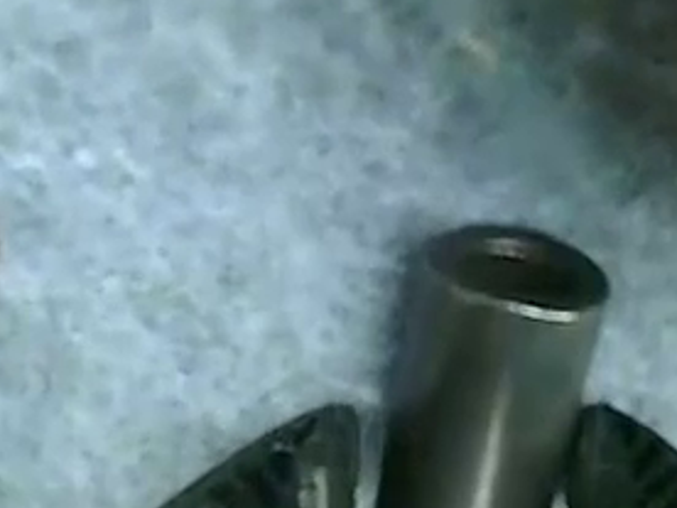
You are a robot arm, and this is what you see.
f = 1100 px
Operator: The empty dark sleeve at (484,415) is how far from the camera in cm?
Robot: 10.2 cm.
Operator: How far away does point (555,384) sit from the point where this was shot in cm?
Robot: 10.1 cm.
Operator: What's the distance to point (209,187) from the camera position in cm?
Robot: 11.0 cm.
